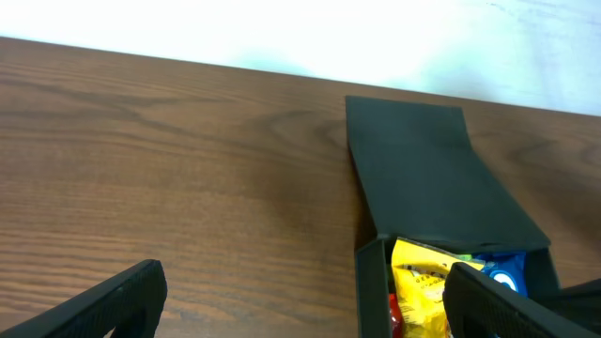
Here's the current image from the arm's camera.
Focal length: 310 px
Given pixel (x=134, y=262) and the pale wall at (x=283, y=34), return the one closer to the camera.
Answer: pixel (x=134, y=262)
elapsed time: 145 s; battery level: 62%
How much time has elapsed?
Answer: The elapsed time is 145 seconds.
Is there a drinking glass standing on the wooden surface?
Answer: No, there is no drinking glass on the wooden surface.
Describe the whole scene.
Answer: A black box with its flap open sits on the right side of a brown wood-grain surface, with shiny, colourful wrapped items inside. Dark gripper parts reach in from the bottom corners. A plain, pale area runs along the top of the view.
